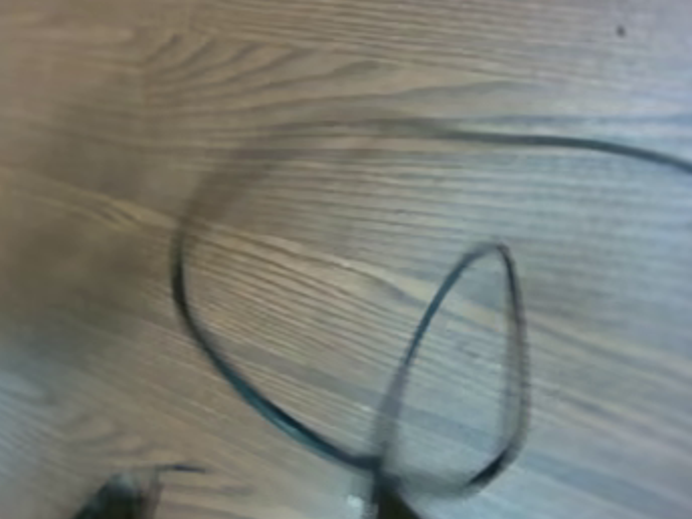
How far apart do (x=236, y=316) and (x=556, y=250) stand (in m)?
0.200

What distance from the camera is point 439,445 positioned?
1.268ft

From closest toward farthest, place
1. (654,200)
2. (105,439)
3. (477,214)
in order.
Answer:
(654,200)
(477,214)
(105,439)

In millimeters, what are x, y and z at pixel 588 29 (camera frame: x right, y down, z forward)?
(126, -121, 363)

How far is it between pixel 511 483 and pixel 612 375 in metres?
0.081

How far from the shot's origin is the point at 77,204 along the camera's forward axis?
0.475 meters

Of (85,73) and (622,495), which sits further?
(85,73)

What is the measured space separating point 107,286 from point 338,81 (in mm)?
222

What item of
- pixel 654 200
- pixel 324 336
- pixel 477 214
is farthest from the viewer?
pixel 324 336

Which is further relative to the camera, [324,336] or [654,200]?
[324,336]

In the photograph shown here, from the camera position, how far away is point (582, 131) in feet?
1.191

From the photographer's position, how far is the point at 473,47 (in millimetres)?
381

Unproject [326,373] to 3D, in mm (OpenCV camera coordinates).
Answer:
(-13, 71, 409)

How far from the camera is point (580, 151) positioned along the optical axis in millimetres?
363

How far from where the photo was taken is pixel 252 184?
426mm

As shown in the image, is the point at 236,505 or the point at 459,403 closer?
the point at 459,403

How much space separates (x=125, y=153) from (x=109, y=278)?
92 mm

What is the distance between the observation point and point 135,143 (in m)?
0.457

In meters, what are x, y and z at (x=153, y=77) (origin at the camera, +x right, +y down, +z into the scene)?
(-0.137, -0.130, 0.453)

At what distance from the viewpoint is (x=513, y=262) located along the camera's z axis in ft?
1.226

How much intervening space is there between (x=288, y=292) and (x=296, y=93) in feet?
0.416

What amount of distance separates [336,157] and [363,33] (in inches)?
3.01

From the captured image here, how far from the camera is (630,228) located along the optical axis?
0.356 meters
